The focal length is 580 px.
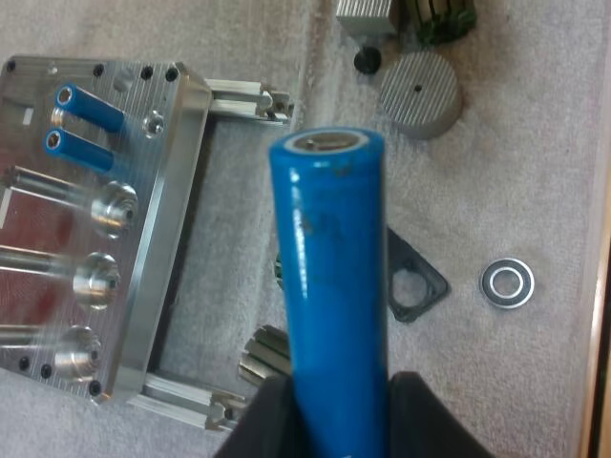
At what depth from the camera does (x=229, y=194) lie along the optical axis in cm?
43.1

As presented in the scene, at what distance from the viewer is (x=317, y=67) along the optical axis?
0.42 m

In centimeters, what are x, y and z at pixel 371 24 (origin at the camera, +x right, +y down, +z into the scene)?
(3.6, -14.4, 38.9)

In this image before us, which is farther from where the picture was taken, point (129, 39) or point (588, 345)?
point (129, 39)

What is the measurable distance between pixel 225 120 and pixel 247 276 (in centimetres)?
12.1

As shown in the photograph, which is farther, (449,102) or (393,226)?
(393,226)

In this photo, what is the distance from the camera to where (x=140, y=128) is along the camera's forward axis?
1.319 feet

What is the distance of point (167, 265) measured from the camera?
411 mm

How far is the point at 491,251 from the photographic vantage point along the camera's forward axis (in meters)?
0.35

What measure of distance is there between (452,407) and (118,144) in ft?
0.92

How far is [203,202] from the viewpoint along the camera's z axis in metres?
0.44

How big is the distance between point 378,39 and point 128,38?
0.23 m

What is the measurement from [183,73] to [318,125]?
0.322 ft

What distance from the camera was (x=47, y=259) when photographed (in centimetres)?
41.2

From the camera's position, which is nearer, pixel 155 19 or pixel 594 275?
pixel 594 275

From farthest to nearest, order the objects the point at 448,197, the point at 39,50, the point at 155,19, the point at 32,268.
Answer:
1. the point at 39,50
2. the point at 155,19
3. the point at 32,268
4. the point at 448,197

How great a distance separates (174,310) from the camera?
1.417ft

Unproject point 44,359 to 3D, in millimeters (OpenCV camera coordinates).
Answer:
(-187, 82, 401)

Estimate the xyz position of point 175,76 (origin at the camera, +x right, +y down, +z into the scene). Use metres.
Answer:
(-0.099, -0.114, 0.406)

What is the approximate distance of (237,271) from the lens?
41.8 centimetres

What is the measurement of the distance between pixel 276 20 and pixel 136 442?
330mm

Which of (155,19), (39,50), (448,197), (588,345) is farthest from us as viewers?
(39,50)

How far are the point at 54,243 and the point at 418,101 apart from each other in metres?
0.27
